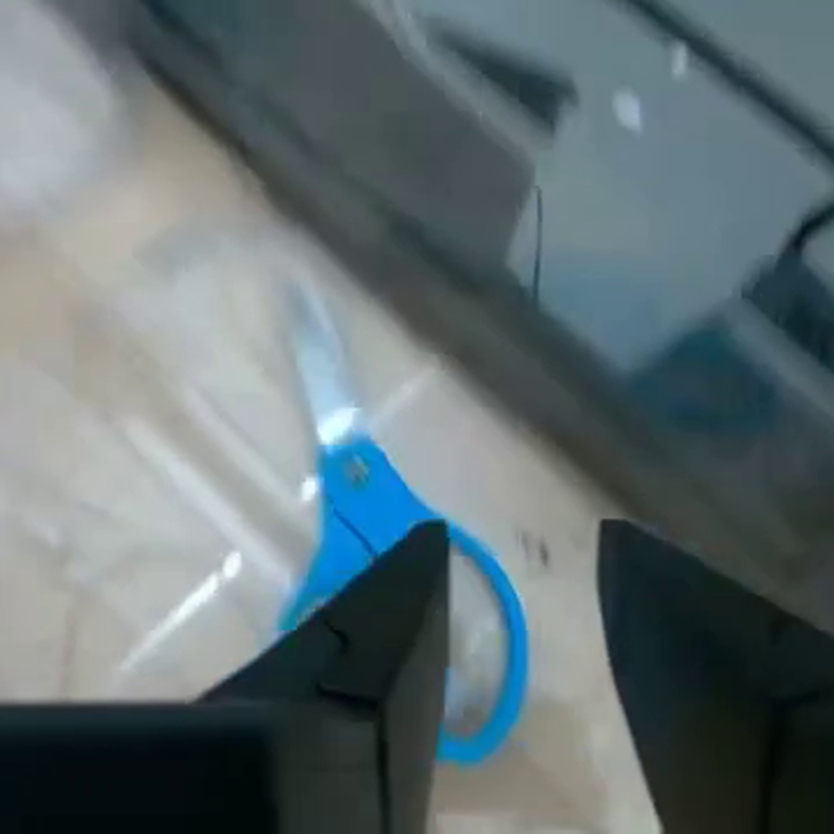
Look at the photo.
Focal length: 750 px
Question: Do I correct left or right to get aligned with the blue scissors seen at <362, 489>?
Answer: Horizontally, the blue scissors seen at <362, 489> are offset from the gripper to the left.

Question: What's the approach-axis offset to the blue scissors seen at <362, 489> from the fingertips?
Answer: The axial distance from the jaws to the blue scissors seen at <362, 489> is 0.076 m.

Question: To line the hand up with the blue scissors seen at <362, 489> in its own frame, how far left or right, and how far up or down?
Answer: The alignment correction needed for the blue scissors seen at <362, 489> in the end effector's frame is 0.032 m left and 0.028 m down.

